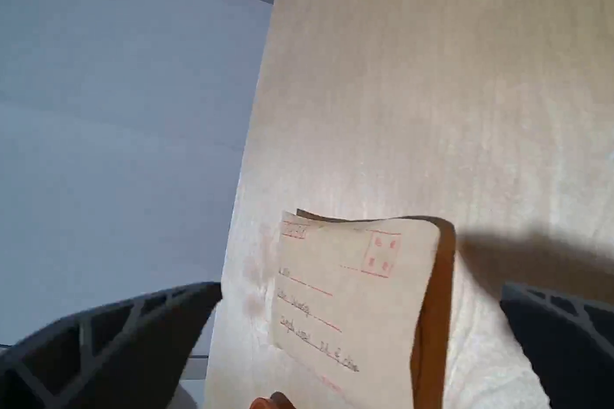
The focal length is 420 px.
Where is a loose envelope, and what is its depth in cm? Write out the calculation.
Location: (349, 297)
Endpoints: (350, 403), (368, 219)
Apparent size = sqrt((368 - 350)^2 + (403 - 219)^2) = 185 px
Actual size ≈ 8.6 cm
Depth = focal length * actual size / apparent size = 420 * 8.6 / 185 = 19.5 cm
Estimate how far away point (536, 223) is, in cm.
14.5
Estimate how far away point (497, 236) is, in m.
0.159
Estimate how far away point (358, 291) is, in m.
0.195
